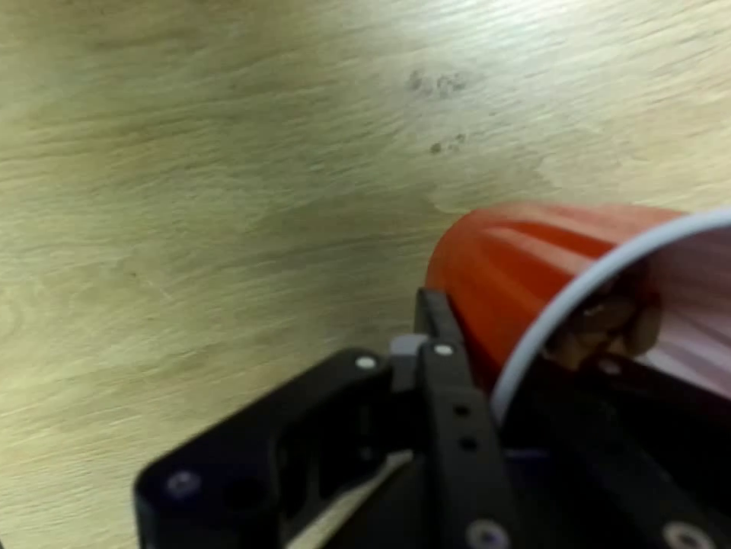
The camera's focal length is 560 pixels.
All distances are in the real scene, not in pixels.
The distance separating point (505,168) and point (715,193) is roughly 92 millimeters.
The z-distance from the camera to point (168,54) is 266 millimeters.
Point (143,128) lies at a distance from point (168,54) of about 38 millimeters.
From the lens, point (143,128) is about 277 millimeters away.
